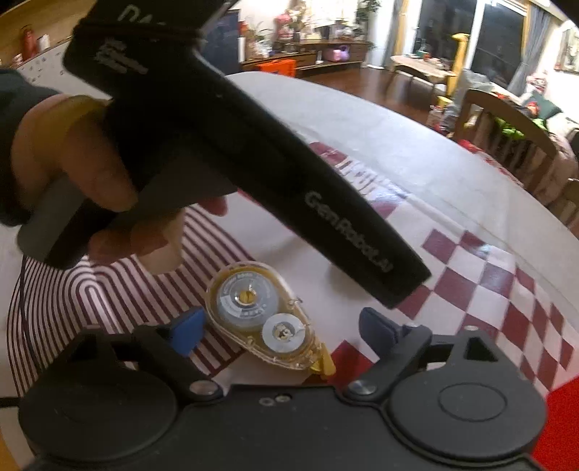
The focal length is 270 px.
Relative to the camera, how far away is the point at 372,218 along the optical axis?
3.38 inches

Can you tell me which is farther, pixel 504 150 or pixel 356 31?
pixel 356 31

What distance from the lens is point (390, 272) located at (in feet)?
0.307

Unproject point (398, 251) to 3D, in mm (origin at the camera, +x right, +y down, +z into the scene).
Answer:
(41, 1, 90)

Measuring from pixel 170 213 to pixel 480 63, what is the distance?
15.796 ft

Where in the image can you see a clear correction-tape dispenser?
[264,317]

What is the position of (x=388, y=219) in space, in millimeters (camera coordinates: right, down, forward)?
(96, -26, 234)

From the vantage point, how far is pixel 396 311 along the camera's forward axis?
17.6cm

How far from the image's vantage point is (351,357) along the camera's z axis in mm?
154

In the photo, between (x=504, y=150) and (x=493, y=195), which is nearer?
(x=493, y=195)

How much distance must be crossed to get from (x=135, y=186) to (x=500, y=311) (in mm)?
252

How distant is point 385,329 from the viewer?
100 millimetres

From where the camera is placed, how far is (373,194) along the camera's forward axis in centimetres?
25.5

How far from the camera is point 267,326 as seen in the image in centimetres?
13.5

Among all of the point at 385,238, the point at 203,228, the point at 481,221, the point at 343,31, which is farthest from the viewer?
the point at 343,31

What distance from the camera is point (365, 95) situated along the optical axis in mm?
2537

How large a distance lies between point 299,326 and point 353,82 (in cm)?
349.1

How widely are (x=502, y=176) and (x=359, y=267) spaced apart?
0.409 metres
